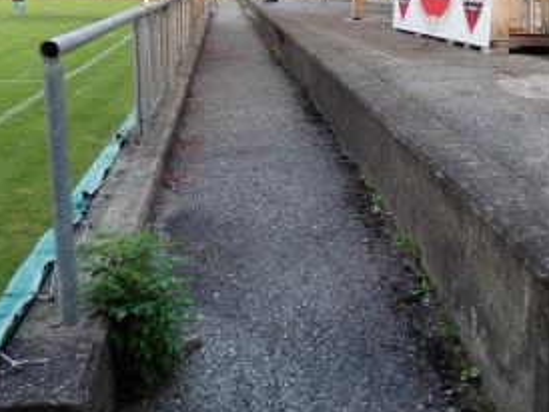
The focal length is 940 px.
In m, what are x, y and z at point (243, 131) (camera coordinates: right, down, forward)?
(-0.29, -0.71, 8.81)

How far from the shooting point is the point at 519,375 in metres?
3.01

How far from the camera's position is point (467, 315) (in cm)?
368

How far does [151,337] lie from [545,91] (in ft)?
21.4

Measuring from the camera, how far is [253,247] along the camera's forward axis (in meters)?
5.26

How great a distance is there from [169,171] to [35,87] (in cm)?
643

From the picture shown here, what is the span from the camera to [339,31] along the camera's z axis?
52.6 feet

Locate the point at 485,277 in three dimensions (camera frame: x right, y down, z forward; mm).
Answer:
(769, 258, 3415)

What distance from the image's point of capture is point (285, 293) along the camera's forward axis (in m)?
4.58

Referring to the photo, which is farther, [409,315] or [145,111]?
[145,111]

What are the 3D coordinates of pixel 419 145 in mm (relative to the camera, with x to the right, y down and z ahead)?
(736, -311, 4731)

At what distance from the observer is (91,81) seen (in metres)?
13.3

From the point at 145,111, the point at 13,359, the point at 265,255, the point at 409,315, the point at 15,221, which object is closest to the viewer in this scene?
the point at 13,359

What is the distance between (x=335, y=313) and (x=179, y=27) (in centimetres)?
857

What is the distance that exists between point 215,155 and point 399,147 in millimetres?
2868

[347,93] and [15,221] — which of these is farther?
[347,93]

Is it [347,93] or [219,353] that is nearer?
[219,353]

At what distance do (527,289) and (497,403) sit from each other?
21.2 inches

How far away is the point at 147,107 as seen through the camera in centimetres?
756

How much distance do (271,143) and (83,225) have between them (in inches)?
143

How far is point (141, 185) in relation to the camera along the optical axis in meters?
5.71

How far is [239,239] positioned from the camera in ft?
17.7

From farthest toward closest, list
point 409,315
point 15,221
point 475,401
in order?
point 15,221 > point 409,315 > point 475,401
